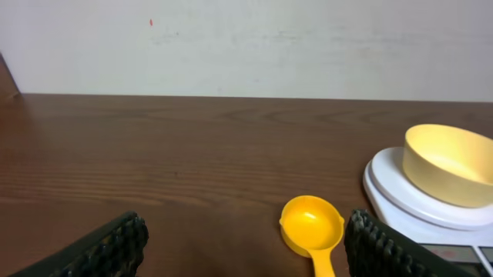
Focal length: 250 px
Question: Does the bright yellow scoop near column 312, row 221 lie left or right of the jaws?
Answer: right

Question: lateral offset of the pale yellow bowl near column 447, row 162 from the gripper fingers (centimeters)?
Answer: right: 25.6 cm

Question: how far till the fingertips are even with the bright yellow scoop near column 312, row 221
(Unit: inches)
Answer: 5.6 in

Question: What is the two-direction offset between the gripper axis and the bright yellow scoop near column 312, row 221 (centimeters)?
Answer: right: 7.2 cm, then down: 13.7 cm

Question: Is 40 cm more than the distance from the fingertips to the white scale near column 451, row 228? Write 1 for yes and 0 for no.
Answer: 1

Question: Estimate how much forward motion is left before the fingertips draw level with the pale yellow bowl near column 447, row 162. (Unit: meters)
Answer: 0.203 m

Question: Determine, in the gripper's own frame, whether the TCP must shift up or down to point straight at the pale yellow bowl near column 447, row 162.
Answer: down

